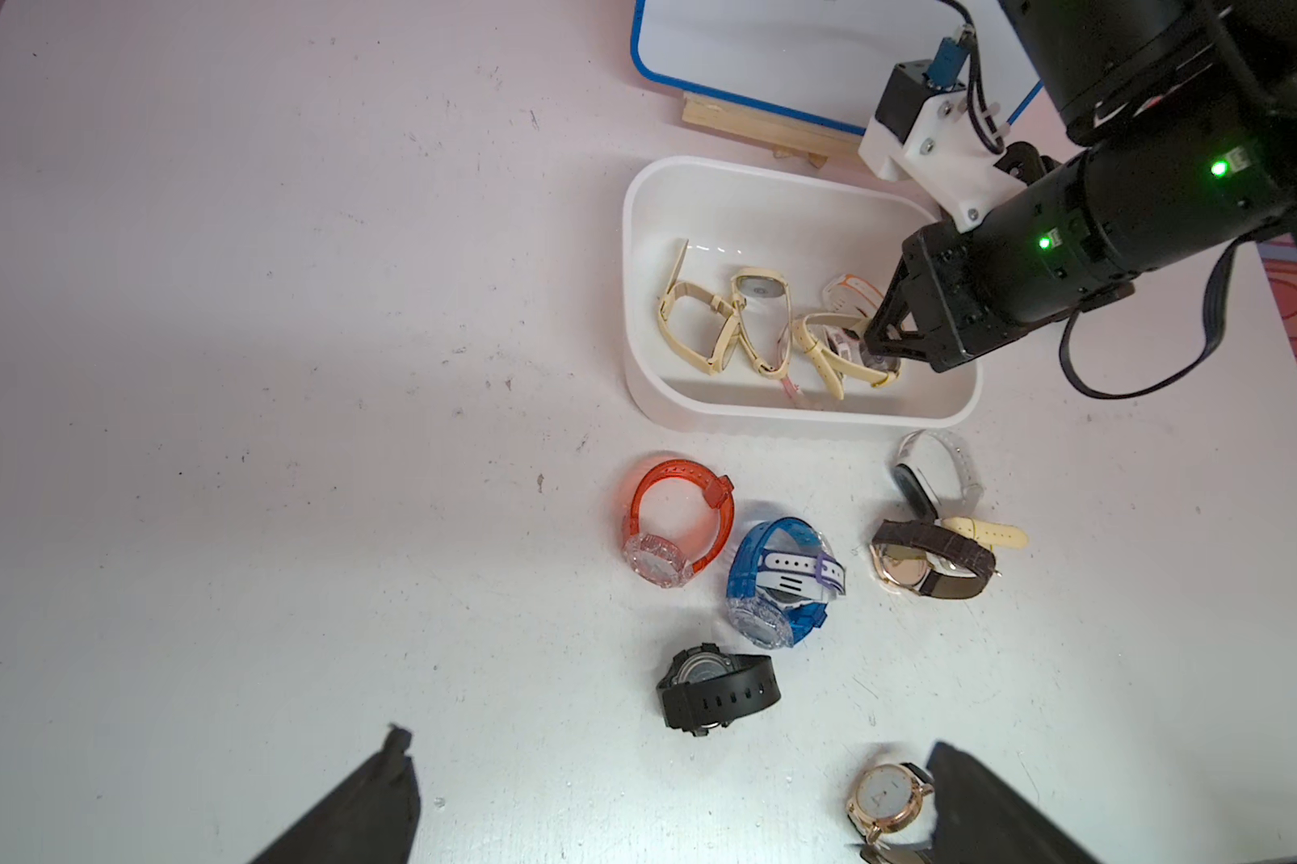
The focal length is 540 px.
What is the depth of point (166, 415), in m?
0.286
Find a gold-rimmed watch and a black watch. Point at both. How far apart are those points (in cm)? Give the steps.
Gold-rimmed watch: pixel (885, 801), depth ≈ 31.0 cm
Black watch: pixel (715, 688), depth ≈ 27.1 cm
Offset across the image ≈ 12.5 cm
Depth offset = 31.0 − 27.1 = 3.9 cm
Straight-line distance = √(offset across the image² + depth offset²) = √(12.5² + 3.9²) = 13.1 cm
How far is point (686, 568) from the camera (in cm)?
30.7
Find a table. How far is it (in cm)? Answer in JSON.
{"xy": [225, 420], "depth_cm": 29.3}
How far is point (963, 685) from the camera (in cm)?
37.0
